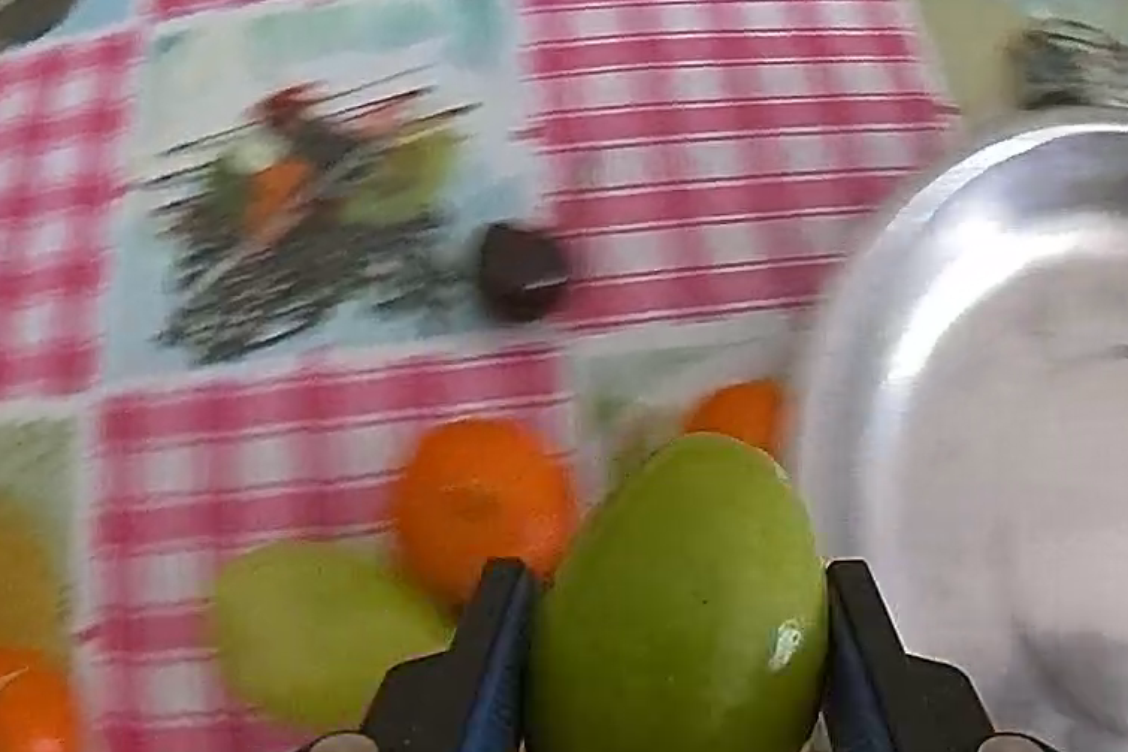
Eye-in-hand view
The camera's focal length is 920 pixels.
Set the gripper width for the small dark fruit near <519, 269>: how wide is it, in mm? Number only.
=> 25
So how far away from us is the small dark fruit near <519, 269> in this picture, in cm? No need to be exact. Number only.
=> 22
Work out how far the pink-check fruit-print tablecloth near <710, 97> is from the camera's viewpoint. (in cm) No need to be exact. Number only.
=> 26
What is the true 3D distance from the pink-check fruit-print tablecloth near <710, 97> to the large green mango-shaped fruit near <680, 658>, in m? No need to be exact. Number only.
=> 0.20
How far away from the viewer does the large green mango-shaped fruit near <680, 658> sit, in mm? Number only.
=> 95
